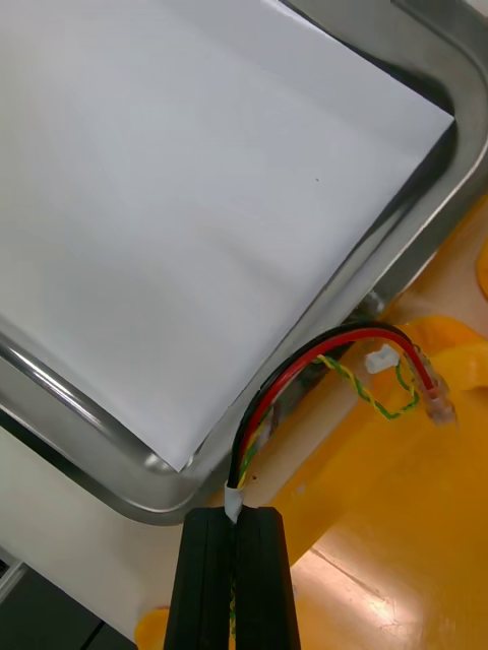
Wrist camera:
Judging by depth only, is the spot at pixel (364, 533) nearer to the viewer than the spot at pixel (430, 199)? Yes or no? No
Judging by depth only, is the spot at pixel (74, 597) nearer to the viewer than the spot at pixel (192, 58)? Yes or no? No
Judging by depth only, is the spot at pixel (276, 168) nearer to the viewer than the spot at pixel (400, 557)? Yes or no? Yes
